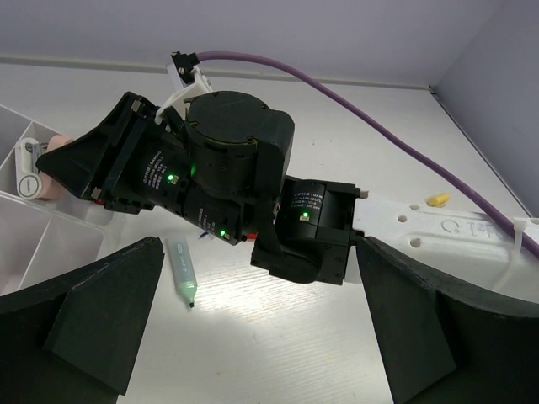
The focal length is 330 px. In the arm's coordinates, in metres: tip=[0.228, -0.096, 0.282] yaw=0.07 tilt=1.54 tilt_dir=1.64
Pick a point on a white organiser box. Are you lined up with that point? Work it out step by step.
White organiser box: pixel (49, 239)
Where the gripper would land if lowered vertically: (196, 367)
Gap right in the image: about -0.159 m
Gap up in the image: about 0.083 m
Image right, in the arm's axes = (cos(yaw), sin(yaw)) = (cos(0.07), sin(0.07)) = (0.998, 0.070)
Image up, in the arm's axes = (-sin(yaw), cos(yaw)) = (-0.070, 0.998)
Move = gap right * image right + gap up * image up = -0.159 * (0.998, 0.070) + 0.083 * (-0.070, 0.998) = (-0.164, 0.072) m
New position = tip + move = (0.228, -0.096) + (-0.164, 0.072) = (0.064, -0.024) m
Distance to move = sqrt((-0.164)^2 + 0.072^2) = 0.179 m
Lined up (within 0.02 m)? 0.179 >= 0.02, so no
